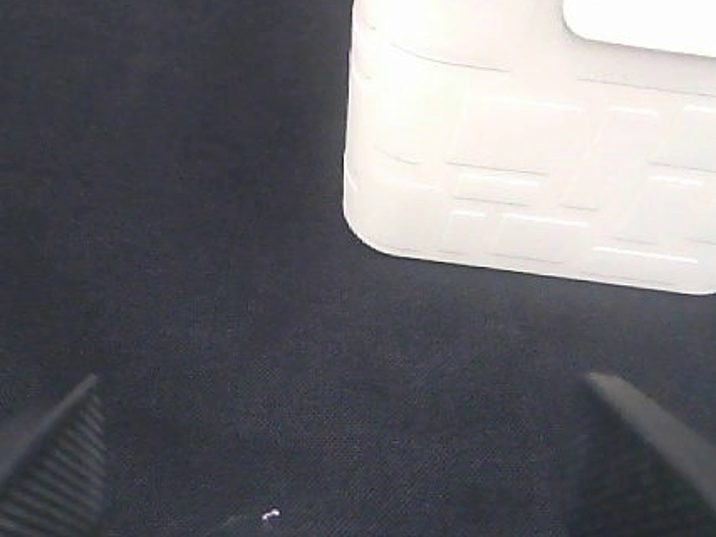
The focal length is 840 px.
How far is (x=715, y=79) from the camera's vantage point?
31.4 cm

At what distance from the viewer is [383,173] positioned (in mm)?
386

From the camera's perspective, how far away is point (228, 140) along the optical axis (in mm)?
472

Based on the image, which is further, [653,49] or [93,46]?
[93,46]

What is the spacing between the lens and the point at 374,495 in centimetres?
36.3

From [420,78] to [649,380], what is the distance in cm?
19.3

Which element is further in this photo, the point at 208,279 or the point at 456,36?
the point at 208,279

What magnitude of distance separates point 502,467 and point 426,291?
95 mm

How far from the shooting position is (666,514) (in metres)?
0.094

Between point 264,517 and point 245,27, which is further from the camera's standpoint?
point 245,27

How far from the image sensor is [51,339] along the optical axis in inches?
15.14

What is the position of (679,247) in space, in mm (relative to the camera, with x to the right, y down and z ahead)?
(155, -10, 411)

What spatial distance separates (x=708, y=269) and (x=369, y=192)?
174mm

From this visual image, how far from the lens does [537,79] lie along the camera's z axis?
1.058 feet

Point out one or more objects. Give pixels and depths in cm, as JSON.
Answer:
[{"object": "white bin", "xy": [554, 180], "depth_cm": 37.4}]

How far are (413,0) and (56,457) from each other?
239 mm

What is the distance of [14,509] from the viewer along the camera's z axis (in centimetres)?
8.9

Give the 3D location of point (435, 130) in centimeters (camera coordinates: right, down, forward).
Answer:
(3.3, -5.9, 35.2)
